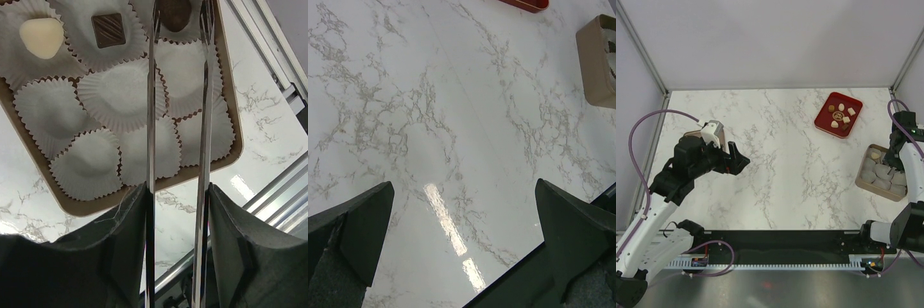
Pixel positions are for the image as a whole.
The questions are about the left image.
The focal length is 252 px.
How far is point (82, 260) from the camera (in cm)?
4.8
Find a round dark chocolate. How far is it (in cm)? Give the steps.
Location: (172, 13)
Edge pixels: (160, 16), (190, 16)
Apparent size = 190 - 160 = 30 px
Actual size ~ 2.7 cm
Depth = focal length * actual size / apparent size = 252 * 2.7 / 30 = 22.7 cm
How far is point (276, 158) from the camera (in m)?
0.33
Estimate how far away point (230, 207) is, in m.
0.10
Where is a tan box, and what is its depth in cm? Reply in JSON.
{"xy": [233, 132], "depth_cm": 26.4}
